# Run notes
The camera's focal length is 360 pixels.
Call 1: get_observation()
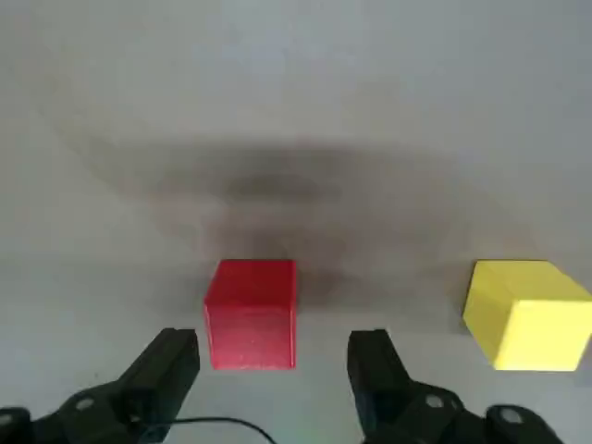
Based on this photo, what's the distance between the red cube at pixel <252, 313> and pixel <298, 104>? 4.5 inches
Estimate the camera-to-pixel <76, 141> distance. 8.0 inches
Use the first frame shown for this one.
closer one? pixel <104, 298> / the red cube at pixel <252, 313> the red cube at pixel <252, 313>
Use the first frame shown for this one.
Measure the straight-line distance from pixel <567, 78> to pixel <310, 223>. 6.4 inches
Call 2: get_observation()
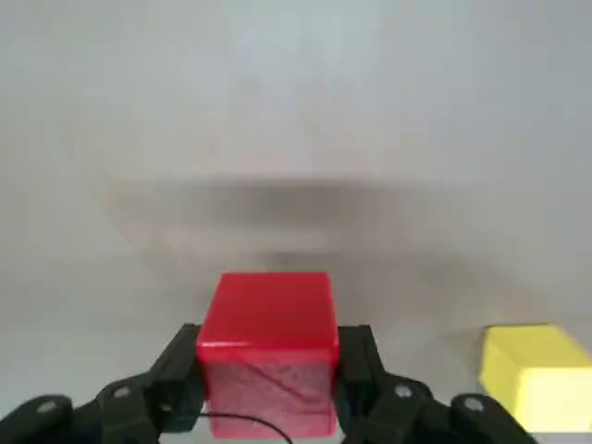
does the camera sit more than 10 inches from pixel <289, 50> no
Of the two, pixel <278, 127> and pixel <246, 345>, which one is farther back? pixel <278, 127>
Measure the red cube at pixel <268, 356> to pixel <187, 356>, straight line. 1.1 inches
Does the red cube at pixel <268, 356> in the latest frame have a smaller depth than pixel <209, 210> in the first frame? yes
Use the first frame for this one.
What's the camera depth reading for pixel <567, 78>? 7.6 inches
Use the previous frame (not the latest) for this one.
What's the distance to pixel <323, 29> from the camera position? 7.2 inches
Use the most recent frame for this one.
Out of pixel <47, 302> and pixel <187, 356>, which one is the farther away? pixel <47, 302>
